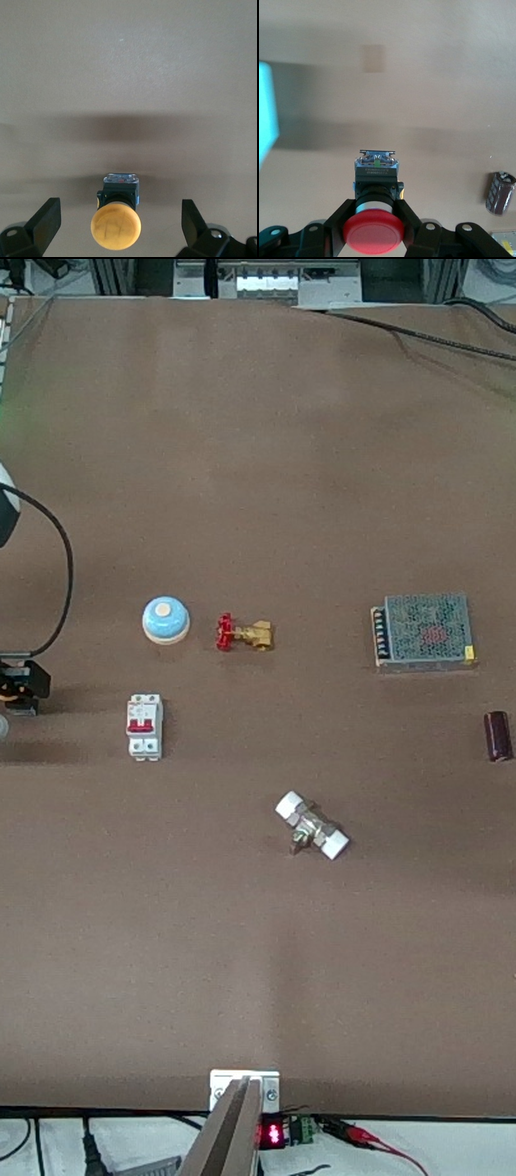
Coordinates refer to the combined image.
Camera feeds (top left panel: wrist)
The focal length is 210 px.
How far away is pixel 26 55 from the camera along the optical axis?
214 mm

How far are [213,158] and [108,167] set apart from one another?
0.118m

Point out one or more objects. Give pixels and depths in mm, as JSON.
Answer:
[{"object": "yellow button", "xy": [115, 227], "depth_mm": 158}]

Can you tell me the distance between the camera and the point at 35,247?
92 millimetres

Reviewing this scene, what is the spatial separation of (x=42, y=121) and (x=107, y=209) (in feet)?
0.401

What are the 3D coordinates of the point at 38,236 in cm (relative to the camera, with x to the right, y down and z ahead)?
(-5.1, 6.1, 11.8)

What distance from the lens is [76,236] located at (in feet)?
0.808

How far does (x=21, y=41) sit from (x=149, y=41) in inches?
5.06

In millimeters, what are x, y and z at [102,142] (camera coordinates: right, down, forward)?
(-27, 15, 226)

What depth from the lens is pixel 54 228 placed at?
0.466 feet

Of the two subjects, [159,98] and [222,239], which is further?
[159,98]

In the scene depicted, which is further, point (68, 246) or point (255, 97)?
point (68, 246)

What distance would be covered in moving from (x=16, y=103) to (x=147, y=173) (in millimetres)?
160

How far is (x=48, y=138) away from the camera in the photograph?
0.746 feet

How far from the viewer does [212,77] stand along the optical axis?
212 millimetres

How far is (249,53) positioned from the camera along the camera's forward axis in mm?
207

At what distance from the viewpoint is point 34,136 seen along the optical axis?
0.747 ft

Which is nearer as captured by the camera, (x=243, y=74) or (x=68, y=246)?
(x=243, y=74)
